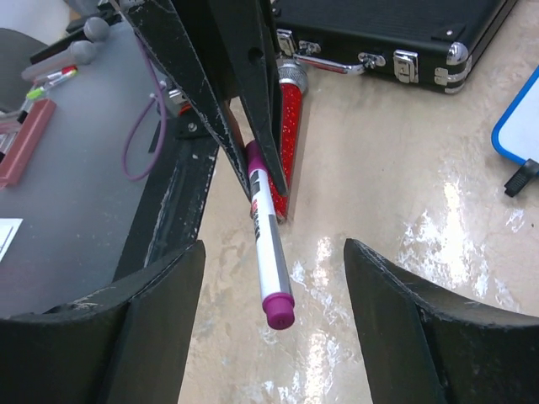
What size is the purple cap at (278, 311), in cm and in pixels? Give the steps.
Actual span ~ 1.2 cm
Opposite edges: (278, 293), (278, 329)
Apparent span = 329 - 293 = 36 px
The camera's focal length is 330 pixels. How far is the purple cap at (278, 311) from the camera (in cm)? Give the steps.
Depth = focal length * actual span / apparent span = 330 * 1.2 / 36 = 11.0 cm
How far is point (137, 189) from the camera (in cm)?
49.7
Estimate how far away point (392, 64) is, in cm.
38.6
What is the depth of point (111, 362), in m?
0.07
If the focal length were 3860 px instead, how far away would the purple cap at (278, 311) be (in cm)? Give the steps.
Depth = focal length * actual span / apparent span = 3860 * 1.2 / 36 = 128.7 cm
